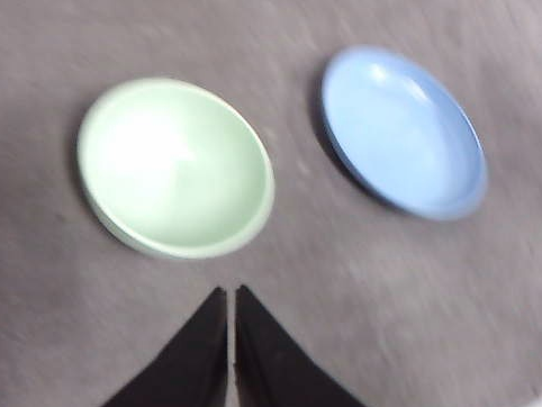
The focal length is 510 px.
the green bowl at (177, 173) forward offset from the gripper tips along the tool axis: 27.3 centimeters
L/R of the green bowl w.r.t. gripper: left
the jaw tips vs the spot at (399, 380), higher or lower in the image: higher
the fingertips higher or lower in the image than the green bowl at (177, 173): lower
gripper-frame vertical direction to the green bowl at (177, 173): down
